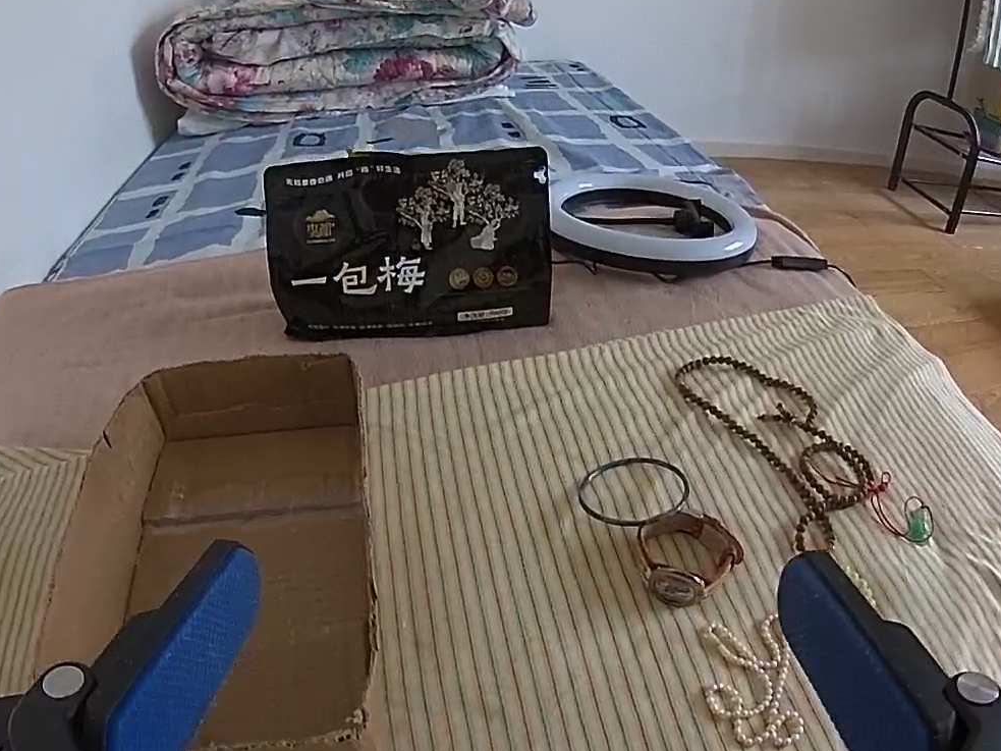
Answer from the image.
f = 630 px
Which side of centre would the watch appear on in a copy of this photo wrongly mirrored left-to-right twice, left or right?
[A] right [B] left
[A] right

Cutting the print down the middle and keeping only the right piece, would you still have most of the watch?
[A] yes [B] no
[A] yes

